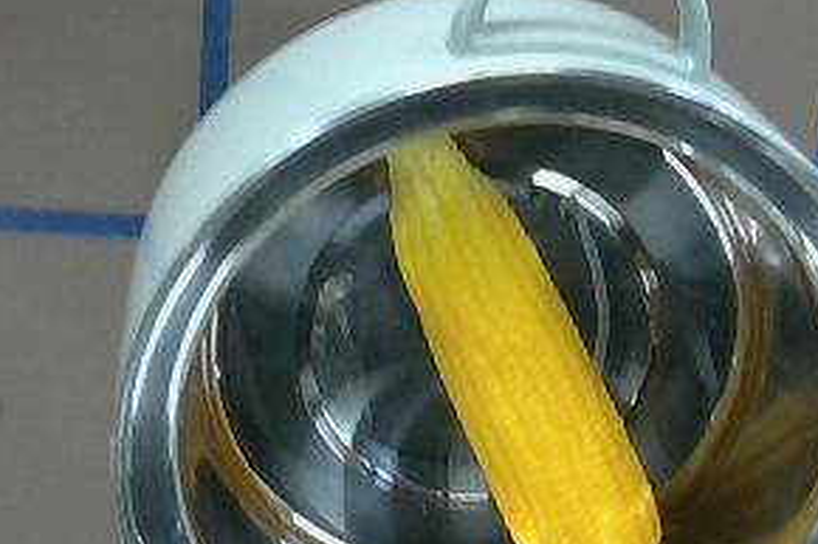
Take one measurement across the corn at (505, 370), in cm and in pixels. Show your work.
Actual span ≈ 4.9 cm
Opposite edges: (449, 396), (583, 336)
Span in the image = √((583 − 449)² + (396 − 336)²) = 147 px
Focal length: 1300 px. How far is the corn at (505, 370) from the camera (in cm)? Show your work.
Distance from the camera = focal length × actual span / span in the image = 1300 × 4.9 / 147 = 43.3 cm
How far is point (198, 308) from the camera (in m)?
0.362
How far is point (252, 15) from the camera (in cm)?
46.5
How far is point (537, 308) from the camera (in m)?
0.423
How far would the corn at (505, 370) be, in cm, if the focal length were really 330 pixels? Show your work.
Distance from the camera = focal length × actual span / span in the image = 330 × 4.9 / 147 = 11.0 cm
